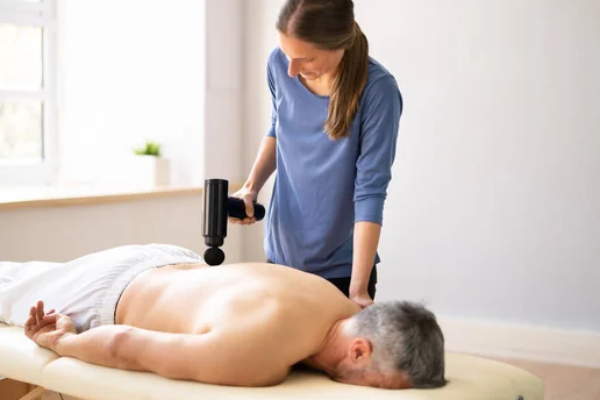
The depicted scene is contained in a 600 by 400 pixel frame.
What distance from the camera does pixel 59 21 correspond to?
424 centimetres

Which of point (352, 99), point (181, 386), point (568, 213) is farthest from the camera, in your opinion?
point (568, 213)

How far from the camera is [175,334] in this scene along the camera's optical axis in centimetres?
173

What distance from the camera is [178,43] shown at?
415cm

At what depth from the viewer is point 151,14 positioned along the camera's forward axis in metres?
4.19

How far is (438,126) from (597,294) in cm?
100

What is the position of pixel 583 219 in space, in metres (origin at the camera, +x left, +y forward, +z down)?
(-1.20, 3.78, 0.08)

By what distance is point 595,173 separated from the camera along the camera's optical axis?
3749mm

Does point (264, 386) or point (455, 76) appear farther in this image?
point (455, 76)

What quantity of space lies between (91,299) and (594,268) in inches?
95.6

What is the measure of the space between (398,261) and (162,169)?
3.88 feet

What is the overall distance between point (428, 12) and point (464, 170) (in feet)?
2.41

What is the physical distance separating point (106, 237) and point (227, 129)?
1031 millimetres

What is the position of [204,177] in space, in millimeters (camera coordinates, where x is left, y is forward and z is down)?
(452, 4170, -107)

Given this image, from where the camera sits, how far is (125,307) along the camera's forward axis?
2035 millimetres

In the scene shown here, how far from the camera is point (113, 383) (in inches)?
65.6

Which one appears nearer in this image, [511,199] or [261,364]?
[261,364]

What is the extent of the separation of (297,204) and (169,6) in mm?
2263

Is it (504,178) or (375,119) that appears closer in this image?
(375,119)

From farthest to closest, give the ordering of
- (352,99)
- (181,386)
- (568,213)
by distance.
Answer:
(568,213), (352,99), (181,386)

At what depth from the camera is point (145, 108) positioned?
4.23m

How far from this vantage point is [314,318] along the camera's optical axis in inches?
67.9

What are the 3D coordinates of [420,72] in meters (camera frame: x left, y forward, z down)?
(-0.55, 4.05, -0.58)
